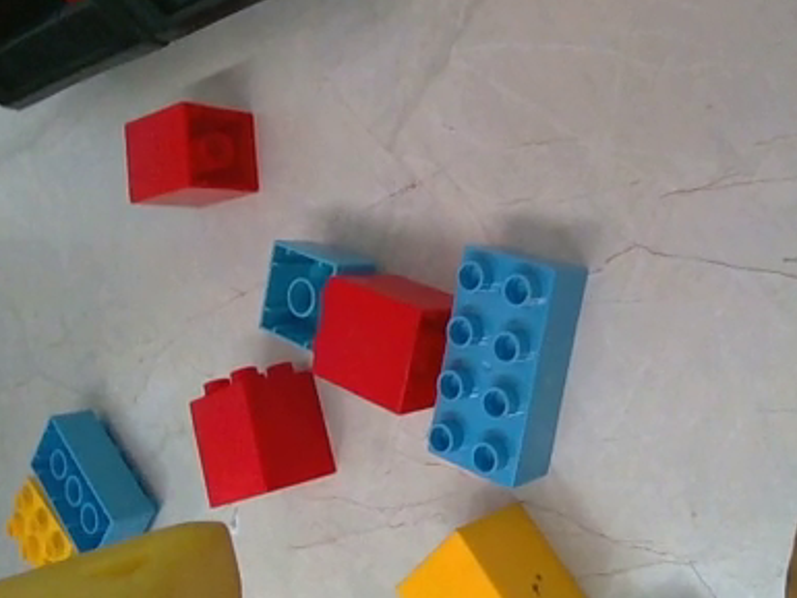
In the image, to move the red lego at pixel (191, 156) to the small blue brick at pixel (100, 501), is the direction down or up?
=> Down
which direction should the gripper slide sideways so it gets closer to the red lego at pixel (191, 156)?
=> Left
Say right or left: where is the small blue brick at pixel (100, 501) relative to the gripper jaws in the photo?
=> Left
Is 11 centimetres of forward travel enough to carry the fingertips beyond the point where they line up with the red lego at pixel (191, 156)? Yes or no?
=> No
